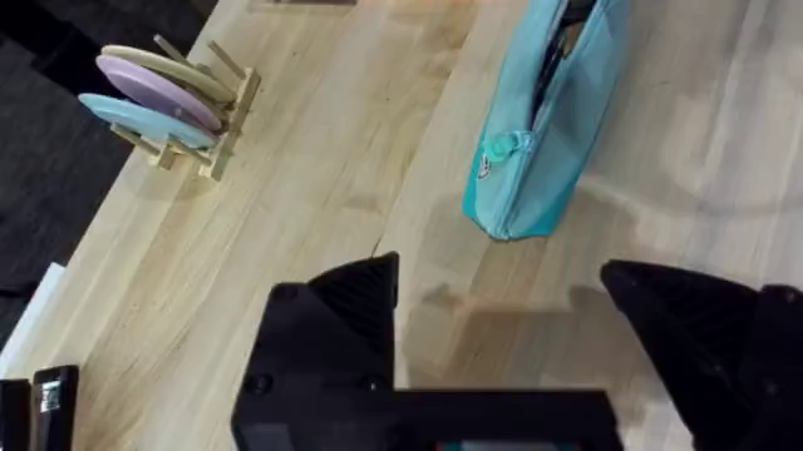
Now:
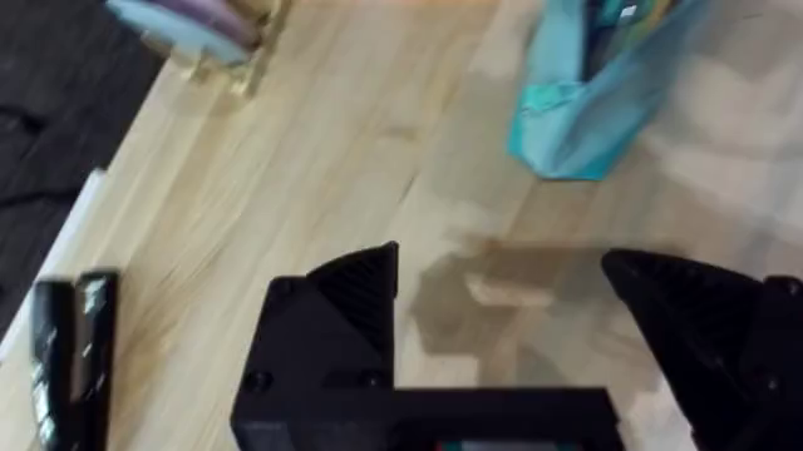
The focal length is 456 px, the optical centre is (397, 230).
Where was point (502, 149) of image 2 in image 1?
[457, 213]
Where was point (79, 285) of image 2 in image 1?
[36, 382]
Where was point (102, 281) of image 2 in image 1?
[61, 376]
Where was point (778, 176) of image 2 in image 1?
[704, 220]
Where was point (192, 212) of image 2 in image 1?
[158, 295]
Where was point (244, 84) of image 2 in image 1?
[210, 167]
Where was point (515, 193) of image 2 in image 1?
[473, 253]
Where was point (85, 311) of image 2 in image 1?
[42, 410]
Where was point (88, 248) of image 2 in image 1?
[47, 341]
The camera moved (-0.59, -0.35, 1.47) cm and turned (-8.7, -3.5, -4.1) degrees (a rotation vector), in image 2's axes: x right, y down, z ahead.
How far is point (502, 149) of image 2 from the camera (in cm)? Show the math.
Match in image 1: (457, 213)
Lens distortion: small
Corrected for the turn = (457, 213) rotated by (8.7, 3.5, 4.1) degrees = (491, 148)
Shift in x = 491 - 502 = -11 px
Pixels from centre = 491 - 397 = 94 px
Depth = (focal length * move right - pixels from centre * move ahead) / shift = (456 * (-0.59) - 94 * 1.47) / (-11) = (-269.04 - 138.18) / (-11) = -407.22 / (-11) = 37.0 cm
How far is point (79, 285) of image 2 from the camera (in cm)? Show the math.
Match in image 1: (36, 382)
Lens distortion: small
Corrected for the turn = (36, 382) rotated by (8.7, 3.5, 4.1) degrees = (83, 281)
Shift in x = 83 - 79 = 4 px, too small to triangulate
Depth by eye ~ 45.3 cm
